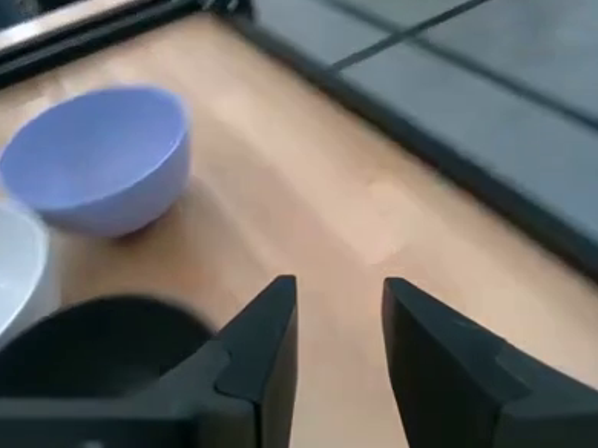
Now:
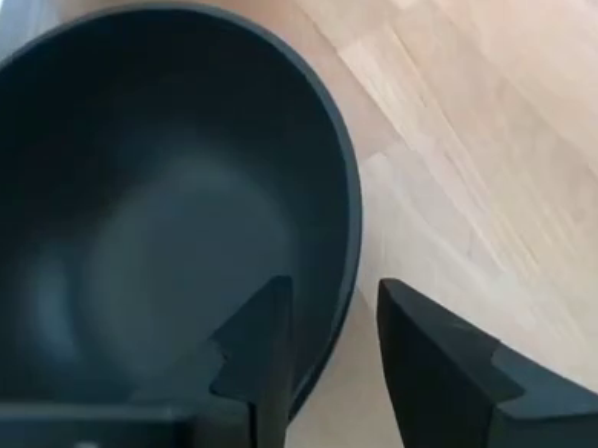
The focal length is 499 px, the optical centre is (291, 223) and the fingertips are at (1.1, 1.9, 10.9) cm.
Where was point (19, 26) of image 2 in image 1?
[39, 303]
